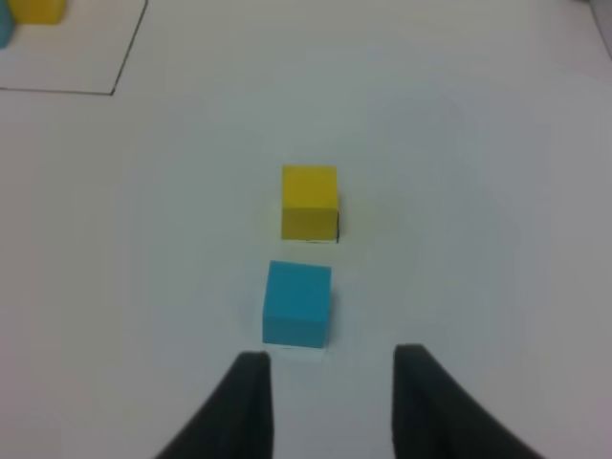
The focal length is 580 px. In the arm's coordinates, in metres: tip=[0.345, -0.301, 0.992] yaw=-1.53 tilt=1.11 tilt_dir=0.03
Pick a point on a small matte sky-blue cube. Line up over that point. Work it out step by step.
Small matte sky-blue cube: pixel (297, 302)
Going straight down, the gripper lands: below the image
Gap right in the image ≈ 0.004 m
Gap up in the image ≈ 0.149 m
Image right, in the arm's axes = (cos(yaw), sin(yaw)) = (cos(-1.53), sin(-1.53)) = (0.041, -0.999)
Image up, in the arm's axes = (-sin(yaw), cos(yaw)) = (0.999, 0.041)
Move = gap right × image right + gap up × image up = 0.004 × (0.041, -0.999) + 0.149 × (0.999, 0.041) = (0.149, 0.002) m
Target = tip + move = (0.345, -0.301) + (0.149, 0.002) = (0.494, -0.299) m
Length of the move = √(0.149² + 0.002²) = 0.149 m
Lined up to begin with (within 0.02 m)? 0.149 ≥ 0.02, so no
